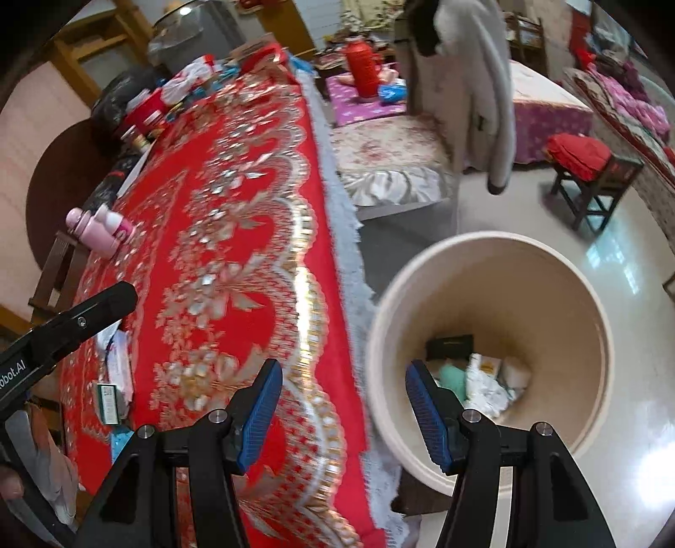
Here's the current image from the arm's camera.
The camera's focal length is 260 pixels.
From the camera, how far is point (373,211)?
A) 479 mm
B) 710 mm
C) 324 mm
B) 710 mm
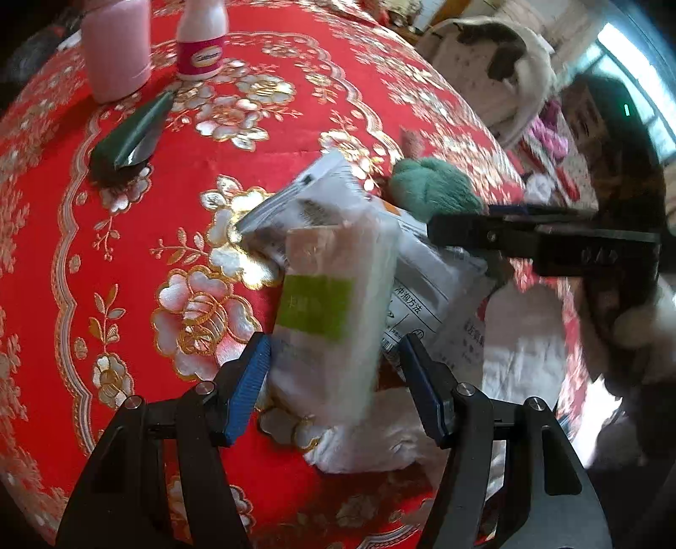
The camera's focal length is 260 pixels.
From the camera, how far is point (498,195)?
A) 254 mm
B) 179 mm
A) 254 mm
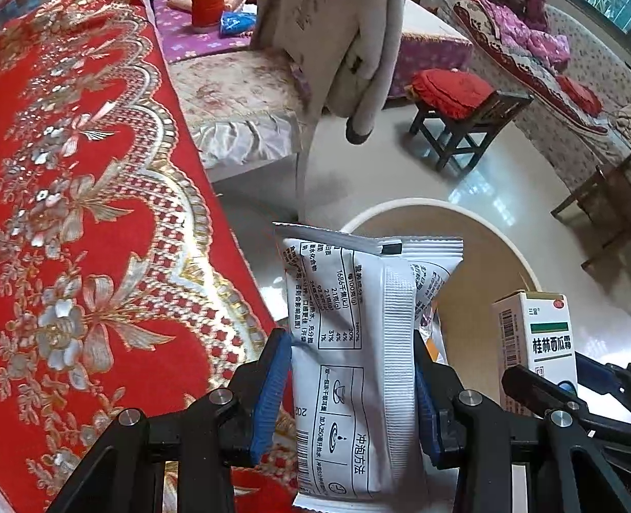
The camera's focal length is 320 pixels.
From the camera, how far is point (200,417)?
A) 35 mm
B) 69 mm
B) 69 mm
